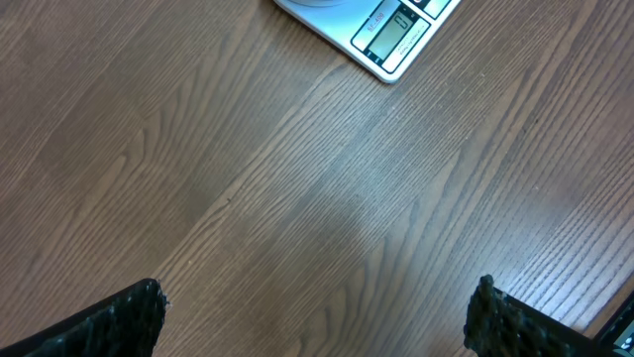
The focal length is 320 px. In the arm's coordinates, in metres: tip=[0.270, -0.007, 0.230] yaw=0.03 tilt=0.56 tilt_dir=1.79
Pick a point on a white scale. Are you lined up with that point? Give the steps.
White scale: pixel (381, 30)
Spot straight below the gripper: (344, 232)
Error right in the image ≈ 0.038 m
Error up in the image ≈ 0.208 m
Image right, in the arm's axes = (cos(yaw), sin(yaw)) = (cos(0.03), sin(0.03)) = (1.000, 0.030)
Image up, in the arm's axes = (-sin(yaw), cos(yaw)) = (-0.030, 1.000)
Move = error right · image right + error up · image up = 0.038 · (1.000, 0.030) + 0.208 · (-0.030, 1.000) = (0.032, 0.209) m
Target = tip + move = (0.270, -0.007) + (0.032, 0.209) = (0.302, 0.202) m
Distance to move = √(0.032² + 0.209²) = 0.211 m
Lined up (within 0.02 m)? 0.211 ≥ 0.02, so no
